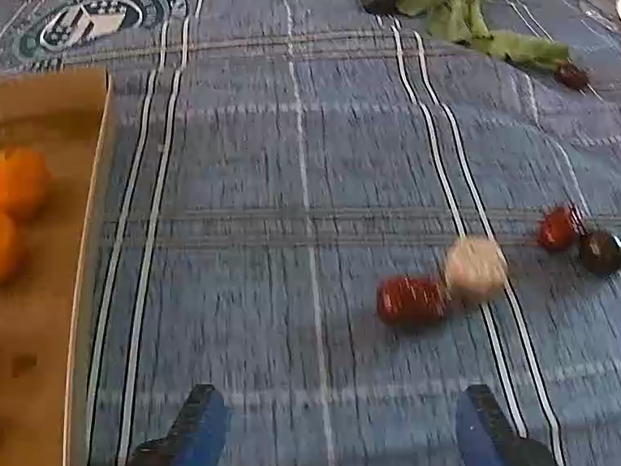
To grasp the red date @ (405, 301), the gripper must open about 19 millimeters.
From the lens, the small red fruit @ (562, 228) is about 221 millimeters away.
